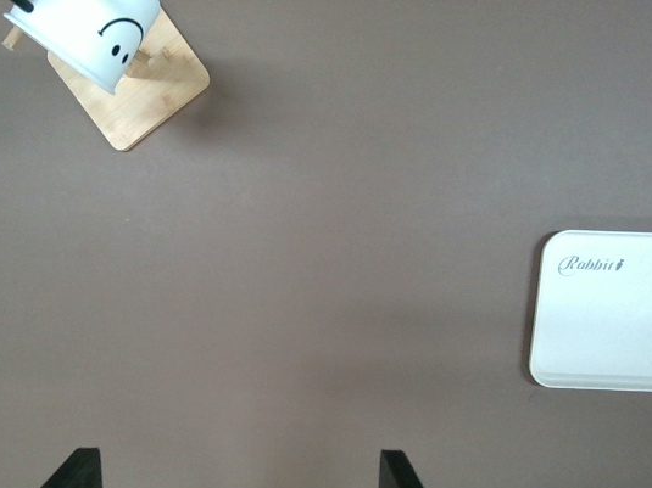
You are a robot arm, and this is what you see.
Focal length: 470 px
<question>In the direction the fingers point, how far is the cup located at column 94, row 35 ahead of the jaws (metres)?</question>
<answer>Around 0.225 metres to go.</answer>
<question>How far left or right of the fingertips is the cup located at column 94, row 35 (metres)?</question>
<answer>Just about 0.128 metres left.</answer>
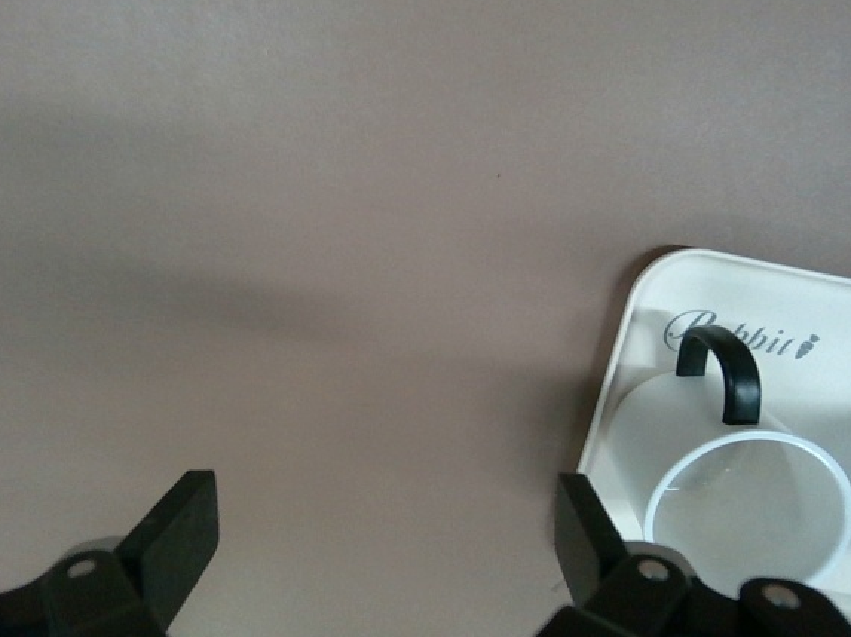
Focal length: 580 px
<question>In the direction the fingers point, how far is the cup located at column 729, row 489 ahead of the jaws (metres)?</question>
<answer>Around 0.174 metres to go.</answer>
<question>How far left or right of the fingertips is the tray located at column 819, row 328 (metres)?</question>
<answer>Just about 0.236 metres right.</answer>
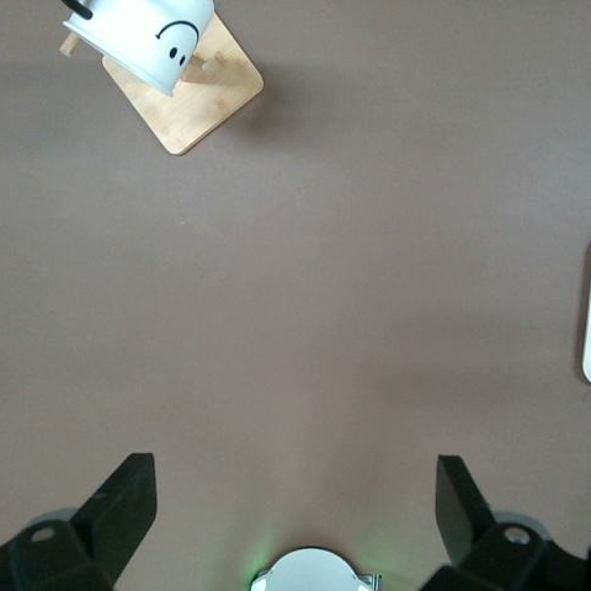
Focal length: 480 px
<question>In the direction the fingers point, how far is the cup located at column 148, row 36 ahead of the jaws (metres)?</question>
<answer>Around 0.239 metres to go.</answer>
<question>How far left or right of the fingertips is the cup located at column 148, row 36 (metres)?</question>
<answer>Just about 0.133 metres left.</answer>
